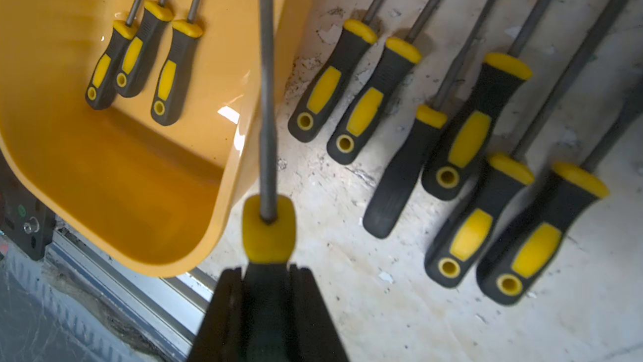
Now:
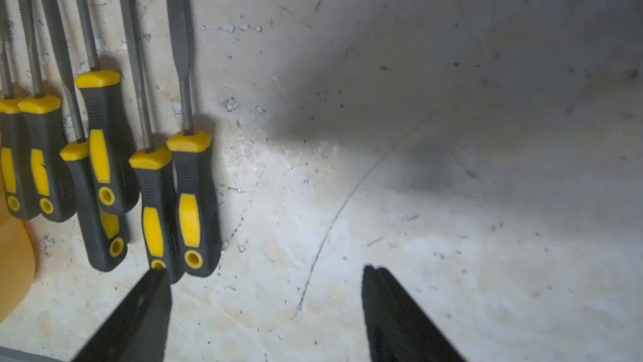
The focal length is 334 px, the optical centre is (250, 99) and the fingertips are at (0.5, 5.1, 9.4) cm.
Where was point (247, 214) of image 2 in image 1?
[569, 270]
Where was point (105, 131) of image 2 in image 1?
[492, 120]
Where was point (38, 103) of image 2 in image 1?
[414, 51]
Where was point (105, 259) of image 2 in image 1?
[386, 225]
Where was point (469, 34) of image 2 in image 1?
out of view
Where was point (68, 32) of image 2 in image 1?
[486, 3]
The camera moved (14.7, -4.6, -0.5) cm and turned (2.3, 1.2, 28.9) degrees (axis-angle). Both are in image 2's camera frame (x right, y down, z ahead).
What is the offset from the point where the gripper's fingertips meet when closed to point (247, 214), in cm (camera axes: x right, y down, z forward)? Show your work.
Match in image 1: (569, 270)
Lens distortion: small
Without the rotation = (569, 270) rotated by (-2.3, -1.2, -28.9) degrees = (605, 109)
Shift in x = 605 - 247 = 358 px
Pixels from centre = 605 - 250 = 355 px
Depth = (focal length * move right - pixels from centre * move ahead) / shift = (334 * 14.7 - 355 * (-0.5)) / 358 = (4909.8 - (-177.5)) / 358 = 5087.3 / 358 = 14.2 cm
Right of the camera: about -0.1 cm
Down from the camera: about 4.5 cm
Offset = (right, down, depth) - fingertips = (-0.1, 4.5, 14.2) - (0.5, 5.1, 9.4) = (-0.6, -0.6, 4.8) cm
Between the fingers? no
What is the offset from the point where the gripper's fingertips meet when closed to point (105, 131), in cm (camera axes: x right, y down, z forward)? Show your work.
Match in image 1: (492, 120)
Lens distortion: small
Without the rotation = (492, 120) rotated by (-2.3, -1.2, -28.9) degrees = (465, 17)
Shift in x = 465 - 105 = 360 px
Pixels from centre = 465 - 250 = 215 px
Depth = (focal length * move right - pixels from centre * move ahead) / shift = (334 * 14.7 - 215 * (-0.5)) / 360 = (4909.8 - (-107.5)) / 360 = 5017.3 / 360 = 13.9 cm
Right of the camera = (x - centre x) * depth / focal length = (105 - 250) * 13.9 / 334 = -6.0 cm
Down from the camera = (y - centre y) * depth / focal length = (131 - 99) * 13.9 / 334 = 1.3 cm
Offset = (right, down, depth) - fingertips = (-6.0, 1.3, 13.9) - (0.5, 5.1, 9.4) = (-6.5, -3.8, 4.5) cm
Between the fingers? no
